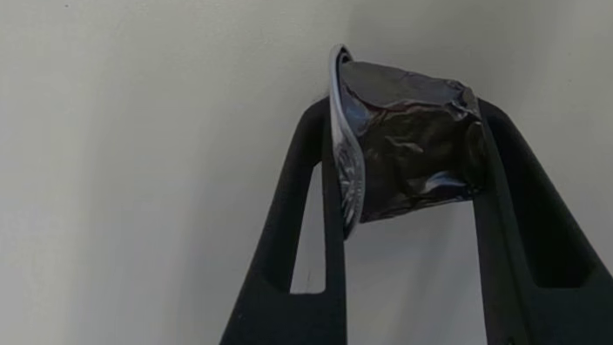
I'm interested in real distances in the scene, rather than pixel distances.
<question>How far do you reckon pixel 97,161 is from pixel 173,156? A rough figure will do. Spell it out.</question>
<answer>eighteen millimetres</answer>
<question>Hey, which is nearer the camera, pixel 407,202 or pixel 97,161?</question>
<answer>pixel 407,202</answer>
<question>How far into the scene is pixel 133,250, counting from the camera? A rough figure will do. Spell it out.</question>
<answer>one hundred forty-six millimetres</answer>
